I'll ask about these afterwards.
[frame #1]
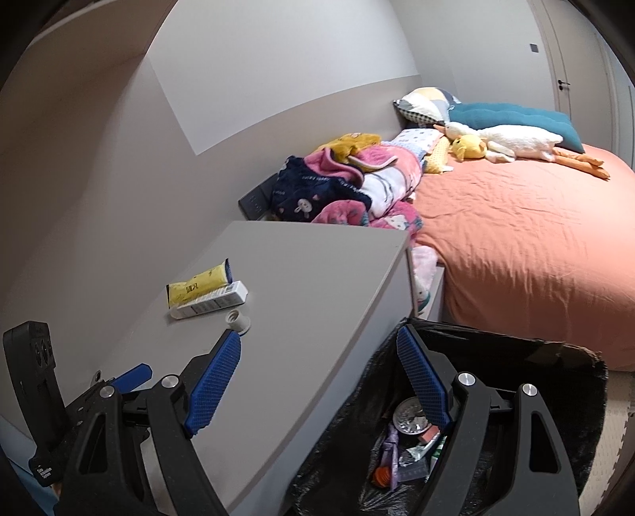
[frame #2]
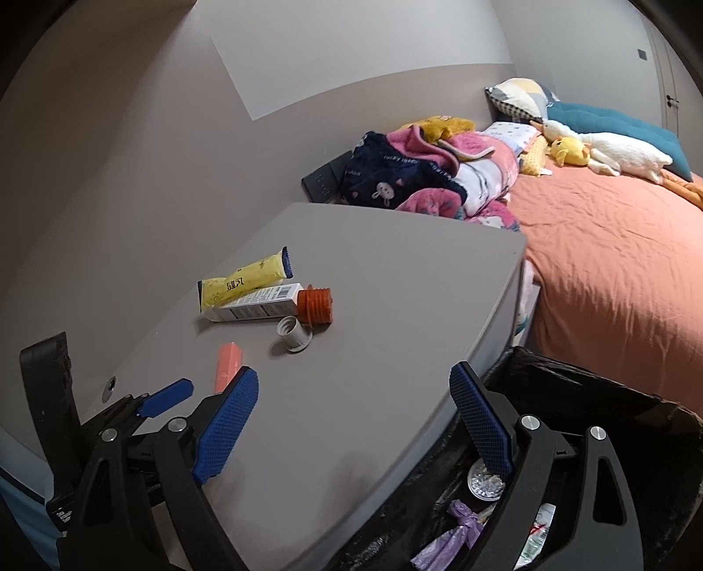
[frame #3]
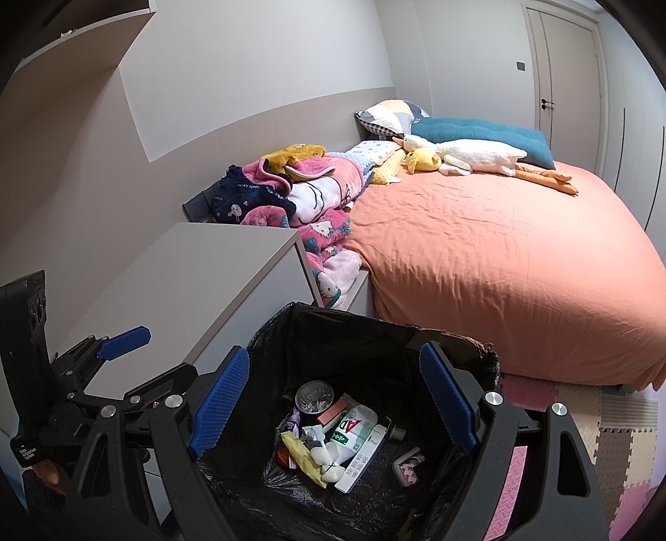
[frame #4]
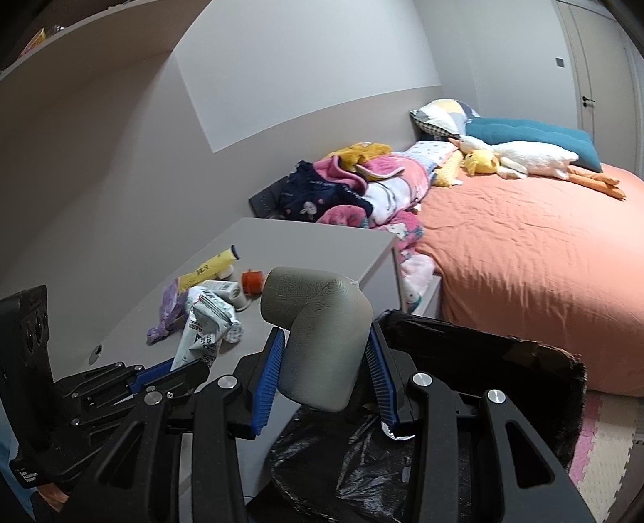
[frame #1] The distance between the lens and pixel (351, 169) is 59.6 cm.
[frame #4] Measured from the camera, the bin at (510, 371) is 29.0 cm away.
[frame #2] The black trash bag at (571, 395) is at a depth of 21.5 cm.
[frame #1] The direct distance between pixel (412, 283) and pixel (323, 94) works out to 86.7 cm.
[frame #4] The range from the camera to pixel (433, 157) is 121.1 cm.
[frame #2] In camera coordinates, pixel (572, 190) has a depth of 69.7 cm.
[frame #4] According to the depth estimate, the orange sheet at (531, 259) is 60.7 cm from the camera.
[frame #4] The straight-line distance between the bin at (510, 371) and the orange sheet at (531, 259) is 52.0 cm.
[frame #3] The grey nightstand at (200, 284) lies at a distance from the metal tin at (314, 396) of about 31.5 cm.
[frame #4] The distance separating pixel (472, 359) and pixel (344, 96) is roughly 110.4 cm.
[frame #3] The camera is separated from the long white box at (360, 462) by 36.6 cm.
